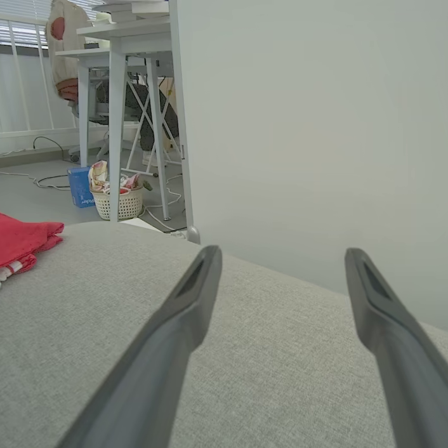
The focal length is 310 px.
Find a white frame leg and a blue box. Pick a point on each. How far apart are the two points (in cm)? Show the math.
White frame leg: at (153, 81), depth ≈ 135.2 cm
Blue box: at (77, 173), depth ≈ 159.1 cm
Offset in the image plane ≈ 60.4 cm
Depth offset = 159.1 - 135.2 = 23.9 cm
Distance = √(offset in the image plane² + depth offset²) = √(60.4² + 23.9²) = 65.0 cm
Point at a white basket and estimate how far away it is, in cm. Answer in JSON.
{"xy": [130, 200], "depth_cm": 149.3}
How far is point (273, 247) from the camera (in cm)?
68.1
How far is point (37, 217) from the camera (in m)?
1.504
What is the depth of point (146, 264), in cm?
40.0
